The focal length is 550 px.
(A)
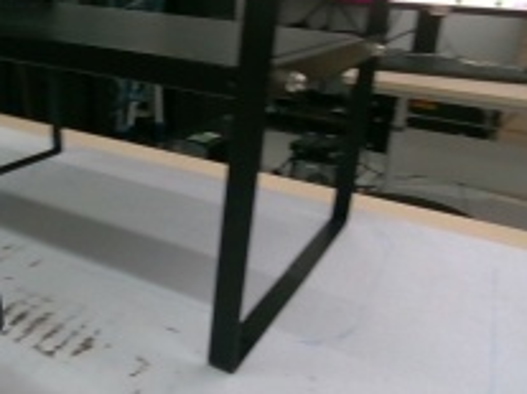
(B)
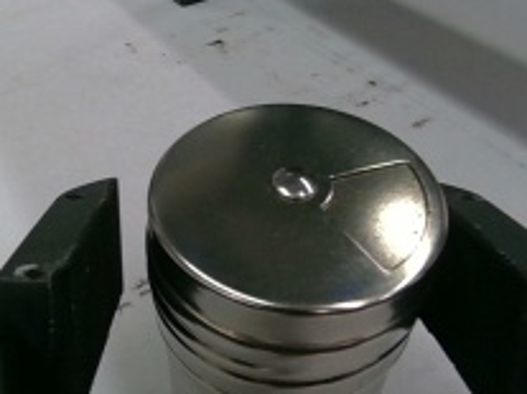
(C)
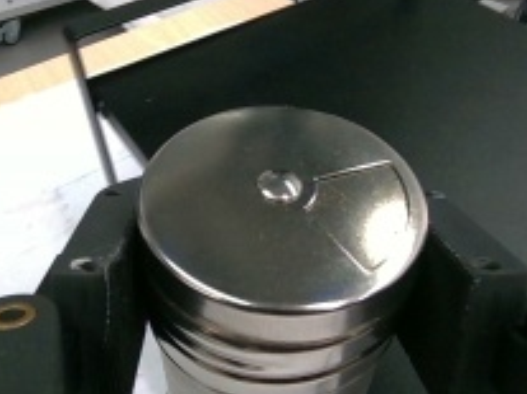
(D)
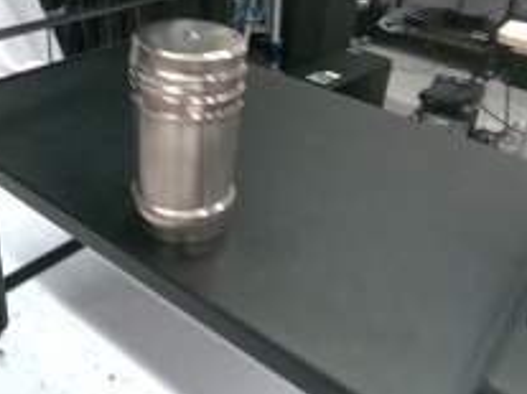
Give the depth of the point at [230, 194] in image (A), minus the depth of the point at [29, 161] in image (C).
-20.2 centimeters
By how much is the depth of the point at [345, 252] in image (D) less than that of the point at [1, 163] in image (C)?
21.0 centimeters
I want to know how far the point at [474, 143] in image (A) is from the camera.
approx. 165.7 centimeters
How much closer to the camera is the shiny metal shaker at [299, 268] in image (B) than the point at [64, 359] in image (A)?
20.2 centimeters
